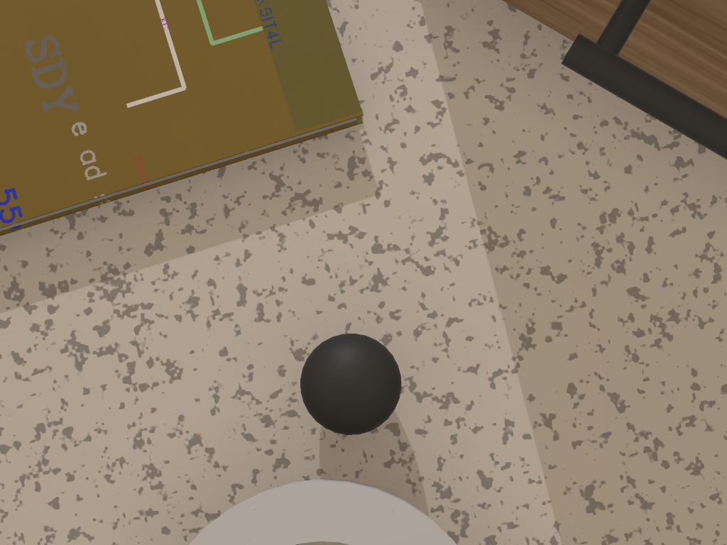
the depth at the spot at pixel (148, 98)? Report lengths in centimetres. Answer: around 51.0 cm
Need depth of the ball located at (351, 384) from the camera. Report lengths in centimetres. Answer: around 47.4 cm
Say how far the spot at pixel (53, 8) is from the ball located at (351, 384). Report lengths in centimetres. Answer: around 18.0 cm
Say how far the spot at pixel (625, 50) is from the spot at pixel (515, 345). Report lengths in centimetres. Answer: around 11.4 cm
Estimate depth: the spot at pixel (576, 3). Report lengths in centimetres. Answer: around 48.4 cm
